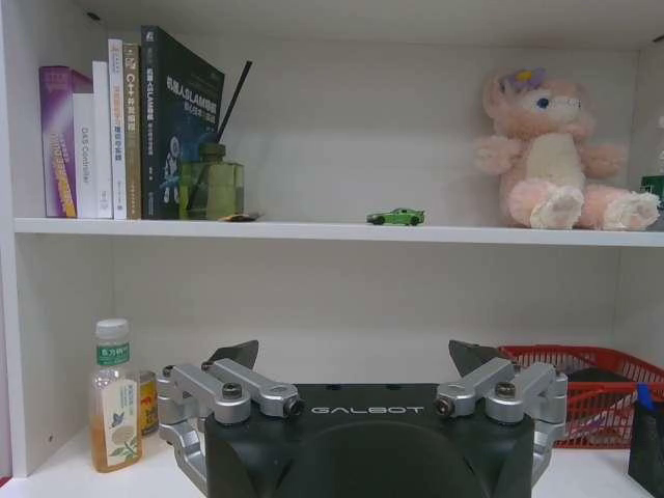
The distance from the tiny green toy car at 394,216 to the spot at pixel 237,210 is twenty-four centimetres.
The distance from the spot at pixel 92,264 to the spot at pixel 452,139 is sixty-seven centimetres.
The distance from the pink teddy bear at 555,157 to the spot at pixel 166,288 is seventy centimetres.
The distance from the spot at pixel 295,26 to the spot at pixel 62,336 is sixty-one centimetres.
